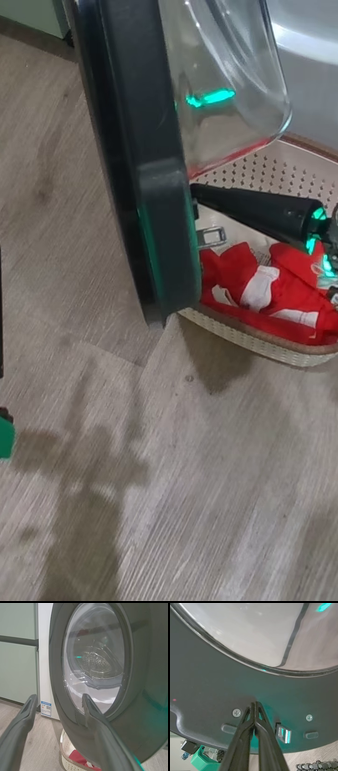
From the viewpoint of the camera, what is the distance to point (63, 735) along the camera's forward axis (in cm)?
49.9

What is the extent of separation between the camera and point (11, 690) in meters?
0.674

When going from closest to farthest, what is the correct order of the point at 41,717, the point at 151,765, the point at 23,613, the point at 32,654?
the point at 23,613
the point at 32,654
the point at 151,765
the point at 41,717

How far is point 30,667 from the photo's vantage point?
563 millimetres

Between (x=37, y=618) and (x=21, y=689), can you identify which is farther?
(x=21, y=689)

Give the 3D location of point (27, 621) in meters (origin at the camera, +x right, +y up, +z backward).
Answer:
(-0.239, 0.280, -0.442)

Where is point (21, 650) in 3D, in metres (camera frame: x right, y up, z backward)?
(-0.307, 0.181, -0.519)

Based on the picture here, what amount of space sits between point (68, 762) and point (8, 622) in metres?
0.641

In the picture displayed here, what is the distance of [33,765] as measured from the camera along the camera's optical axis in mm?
512

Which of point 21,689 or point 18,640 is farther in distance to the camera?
point 21,689

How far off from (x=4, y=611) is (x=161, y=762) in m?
1.067

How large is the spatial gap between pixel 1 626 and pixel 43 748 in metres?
0.645

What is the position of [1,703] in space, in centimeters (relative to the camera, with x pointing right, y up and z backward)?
(-64.5, -13.2, -80.9)

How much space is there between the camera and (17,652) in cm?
52.8

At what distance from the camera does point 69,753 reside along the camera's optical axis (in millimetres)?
576

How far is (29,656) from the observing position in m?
0.531

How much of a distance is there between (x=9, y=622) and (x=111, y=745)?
606 mm

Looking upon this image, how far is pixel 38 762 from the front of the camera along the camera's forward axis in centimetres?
52.6

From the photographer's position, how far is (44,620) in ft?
1.424

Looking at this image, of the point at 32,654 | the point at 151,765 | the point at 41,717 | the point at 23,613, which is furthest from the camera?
the point at 41,717

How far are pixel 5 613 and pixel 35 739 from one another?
25.69 inches

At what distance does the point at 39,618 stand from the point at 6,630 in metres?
0.184
